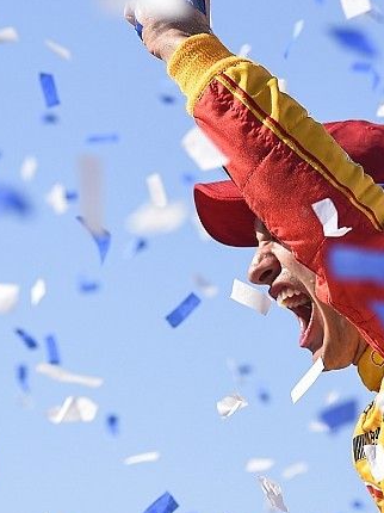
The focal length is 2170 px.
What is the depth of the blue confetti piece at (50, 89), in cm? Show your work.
Edge pixels: (44, 72), (53, 107)
Physical span: about 9.6 cm
Apparent span = sqrt((53 - 44)^2 + (107 - 72)^2) = 36 px
Depth = focal length * physical span / apparent span = 2170 * 9.6 / 36 = 578.7 cm
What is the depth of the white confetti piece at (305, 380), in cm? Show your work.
Edge pixels: (323, 362), (291, 400)
Physical span: about 11.8 cm
Apparent span = sqrt((323 - 291)^2 + (400 - 362)^2) = 50 px
Depth = focal length * physical span / apparent span = 2170 * 11.8 / 50 = 512.1 cm
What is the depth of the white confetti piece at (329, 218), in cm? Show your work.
Edge pixels: (316, 201), (340, 237)
Physical span: about 7.5 cm
Apparent span = sqrt((340 - 316)^2 + (237 - 201)^2) = 43 px
Depth = focal length * physical span / apparent span = 2170 * 7.5 / 43 = 378.5 cm
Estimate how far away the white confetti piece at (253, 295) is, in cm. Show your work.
Edge pixels: (232, 287), (271, 306)
Physical span: about 10.9 cm
Apparent span = sqrt((271 - 232)^2 + (306 - 287)^2) = 43 px
Depth = focal length * physical span / apparent span = 2170 * 10.9 / 43 = 550.1 cm
